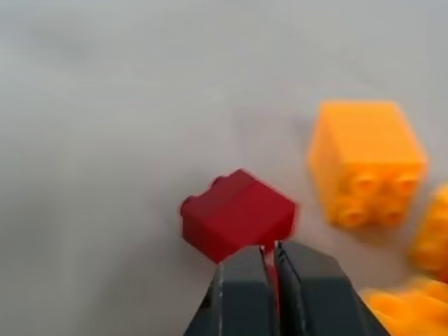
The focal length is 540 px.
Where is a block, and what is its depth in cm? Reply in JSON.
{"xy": [368, 160], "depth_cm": 18.5}
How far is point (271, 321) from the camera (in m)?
0.07
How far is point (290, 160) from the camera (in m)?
0.23
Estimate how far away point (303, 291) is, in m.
0.07
